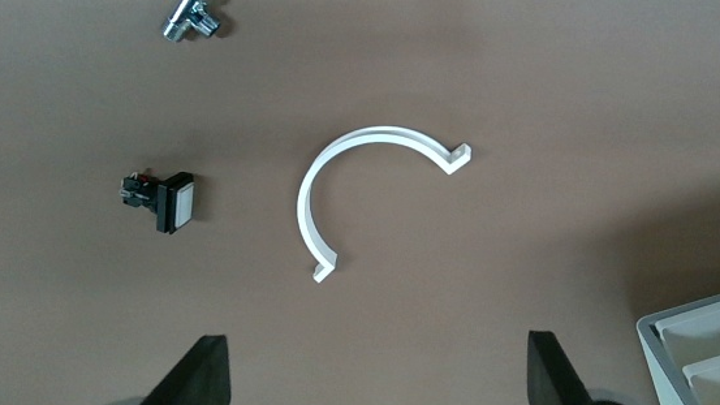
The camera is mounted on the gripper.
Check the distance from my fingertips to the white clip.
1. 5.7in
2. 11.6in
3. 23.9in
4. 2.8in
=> 2. 11.6in
